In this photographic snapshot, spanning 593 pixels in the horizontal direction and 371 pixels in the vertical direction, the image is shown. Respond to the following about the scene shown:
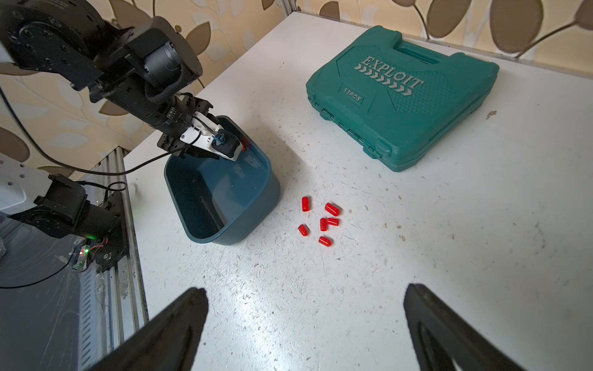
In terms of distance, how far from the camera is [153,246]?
0.42 m

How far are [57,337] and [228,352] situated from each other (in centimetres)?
38.1

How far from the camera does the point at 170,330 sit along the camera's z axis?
0.233ft

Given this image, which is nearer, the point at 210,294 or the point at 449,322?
the point at 449,322

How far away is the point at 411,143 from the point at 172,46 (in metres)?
0.31

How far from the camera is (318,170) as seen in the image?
0.36 meters

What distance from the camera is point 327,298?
270 millimetres

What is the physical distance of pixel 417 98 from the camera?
0.30m

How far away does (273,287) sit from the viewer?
0.30 metres

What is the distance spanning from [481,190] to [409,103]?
14.1 centimetres

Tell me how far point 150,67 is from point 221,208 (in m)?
0.23

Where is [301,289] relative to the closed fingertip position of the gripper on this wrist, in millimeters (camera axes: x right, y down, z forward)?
(0, 87, 190)

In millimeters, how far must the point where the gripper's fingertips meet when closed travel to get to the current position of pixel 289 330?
215

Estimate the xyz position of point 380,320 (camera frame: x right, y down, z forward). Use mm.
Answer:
(93, 150, 241)

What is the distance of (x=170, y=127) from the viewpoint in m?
0.32

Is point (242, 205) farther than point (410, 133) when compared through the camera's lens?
Yes

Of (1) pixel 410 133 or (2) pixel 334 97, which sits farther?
(2) pixel 334 97

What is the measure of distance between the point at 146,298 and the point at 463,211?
0.51 meters

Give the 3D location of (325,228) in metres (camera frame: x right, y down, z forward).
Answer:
(0.036, 0.064, 0.307)

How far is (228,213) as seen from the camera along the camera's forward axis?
1.270ft

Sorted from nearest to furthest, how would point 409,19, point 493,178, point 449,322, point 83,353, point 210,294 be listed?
point 449,322
point 493,178
point 210,294
point 83,353
point 409,19

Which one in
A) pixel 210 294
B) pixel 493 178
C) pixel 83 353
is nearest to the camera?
pixel 493 178

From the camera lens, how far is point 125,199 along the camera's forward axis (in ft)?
1.71

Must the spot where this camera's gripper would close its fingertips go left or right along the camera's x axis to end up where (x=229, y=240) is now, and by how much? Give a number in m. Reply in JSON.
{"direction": "left", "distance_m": 0.111}

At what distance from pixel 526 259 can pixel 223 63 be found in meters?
0.81

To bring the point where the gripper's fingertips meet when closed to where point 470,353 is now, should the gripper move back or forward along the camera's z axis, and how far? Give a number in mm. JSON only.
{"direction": "back", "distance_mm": 38}

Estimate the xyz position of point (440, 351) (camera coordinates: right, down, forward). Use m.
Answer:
(0.048, 0.055, 0.072)
